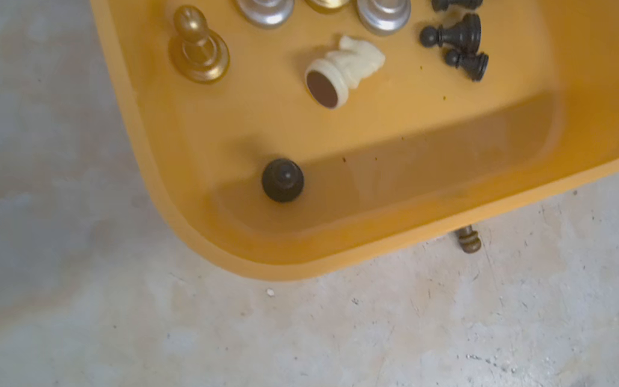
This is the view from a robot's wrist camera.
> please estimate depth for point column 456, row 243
227 millimetres
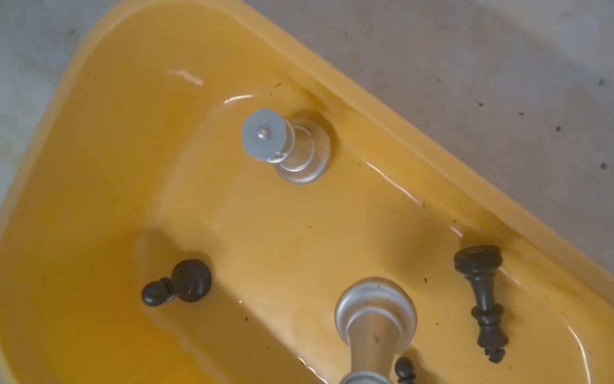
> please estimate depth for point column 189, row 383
186 millimetres
